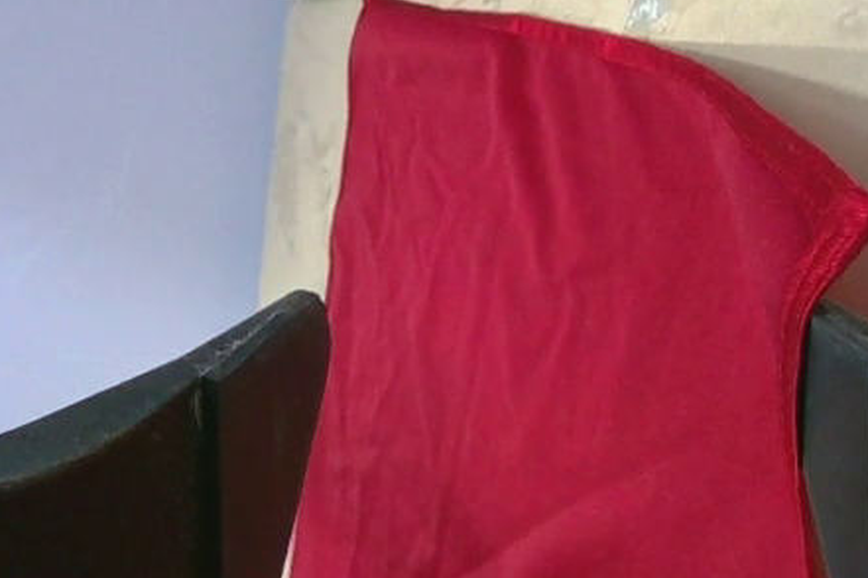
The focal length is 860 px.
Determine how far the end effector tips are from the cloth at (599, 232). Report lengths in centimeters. 13.0 centimeters
